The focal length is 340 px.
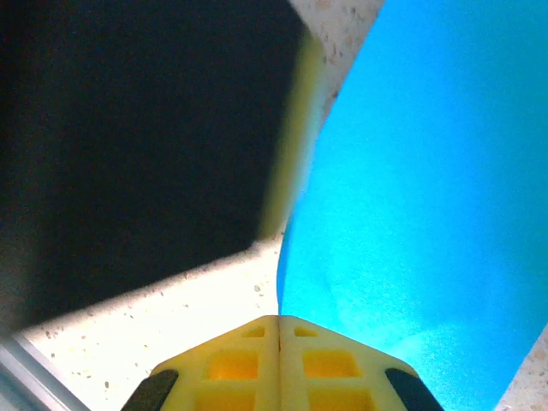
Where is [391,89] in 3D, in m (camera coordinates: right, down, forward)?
(0.042, -0.043, 0.119)

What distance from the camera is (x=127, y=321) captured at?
154 mm

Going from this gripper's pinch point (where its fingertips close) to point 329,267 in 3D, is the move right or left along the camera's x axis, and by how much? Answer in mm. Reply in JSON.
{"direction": "right", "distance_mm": 18}

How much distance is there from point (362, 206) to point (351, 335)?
48 mm

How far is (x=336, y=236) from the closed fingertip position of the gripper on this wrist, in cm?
4.3

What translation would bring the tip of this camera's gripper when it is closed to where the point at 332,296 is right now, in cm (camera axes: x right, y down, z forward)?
(2.0, -0.2, 3.1)

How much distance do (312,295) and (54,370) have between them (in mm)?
135

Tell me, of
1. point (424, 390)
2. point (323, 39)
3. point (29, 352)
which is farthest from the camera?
point (29, 352)

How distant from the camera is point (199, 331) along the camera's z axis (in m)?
0.146

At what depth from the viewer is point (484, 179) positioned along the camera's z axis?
4.44 inches

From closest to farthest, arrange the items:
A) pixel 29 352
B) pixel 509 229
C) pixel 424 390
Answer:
1. pixel 424 390
2. pixel 509 229
3. pixel 29 352

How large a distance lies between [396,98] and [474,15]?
4.1 cm

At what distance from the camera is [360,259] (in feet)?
0.393

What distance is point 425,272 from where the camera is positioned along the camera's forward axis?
11.5cm

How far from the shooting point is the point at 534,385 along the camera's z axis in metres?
0.116

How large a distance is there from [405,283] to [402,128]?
0.177 feet

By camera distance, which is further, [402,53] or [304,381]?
[402,53]

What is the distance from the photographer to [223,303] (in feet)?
0.471

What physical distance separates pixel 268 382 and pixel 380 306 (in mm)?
71

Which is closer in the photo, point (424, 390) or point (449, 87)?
point (424, 390)

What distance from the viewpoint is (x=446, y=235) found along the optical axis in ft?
0.375

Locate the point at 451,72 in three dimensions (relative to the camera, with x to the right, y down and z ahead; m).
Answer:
(0.061, -0.047, 0.115)

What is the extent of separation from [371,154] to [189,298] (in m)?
0.097

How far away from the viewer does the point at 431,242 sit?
11.5 cm

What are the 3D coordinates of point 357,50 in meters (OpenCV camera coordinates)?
(0.033, -0.064, 0.135)

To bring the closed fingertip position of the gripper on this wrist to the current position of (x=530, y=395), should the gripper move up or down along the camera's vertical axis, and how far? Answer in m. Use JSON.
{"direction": "down", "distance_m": 0.030}
